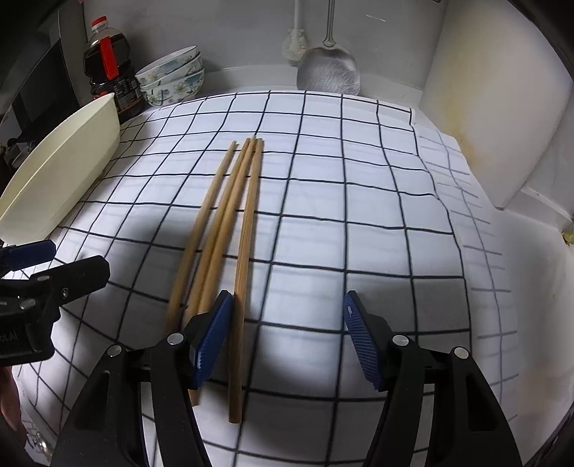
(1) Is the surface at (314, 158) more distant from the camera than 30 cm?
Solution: No
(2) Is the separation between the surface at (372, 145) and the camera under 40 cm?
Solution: Yes
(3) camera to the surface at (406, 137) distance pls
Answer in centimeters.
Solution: 21.7
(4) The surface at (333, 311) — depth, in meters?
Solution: 0.121
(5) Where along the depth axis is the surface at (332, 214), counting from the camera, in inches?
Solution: 6.2
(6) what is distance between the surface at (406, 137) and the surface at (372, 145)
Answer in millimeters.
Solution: 55
